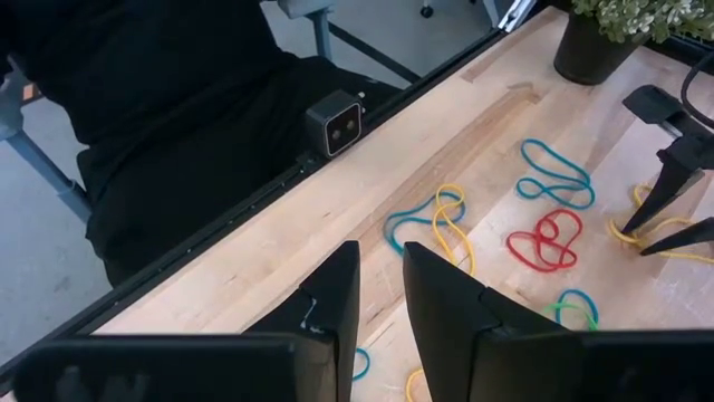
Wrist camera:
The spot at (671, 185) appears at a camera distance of 276 mm.
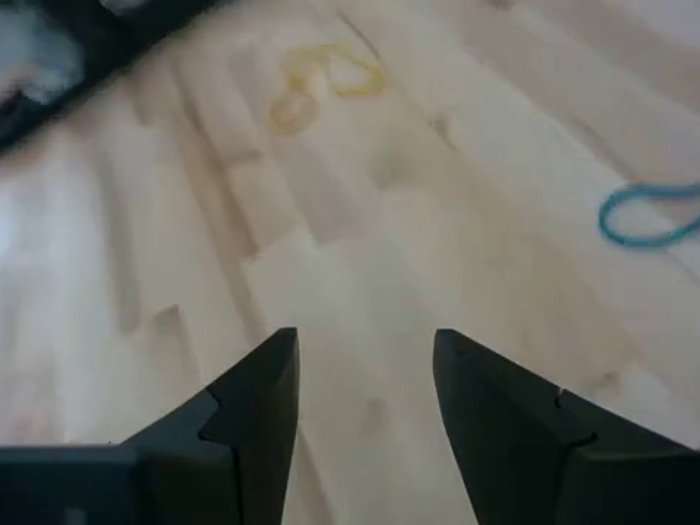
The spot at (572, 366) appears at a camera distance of 187 mm.
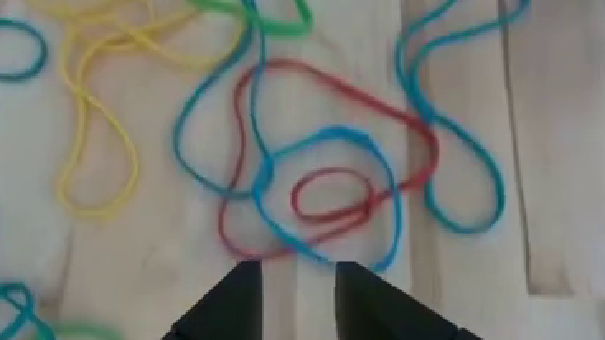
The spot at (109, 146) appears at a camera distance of 214 mm.
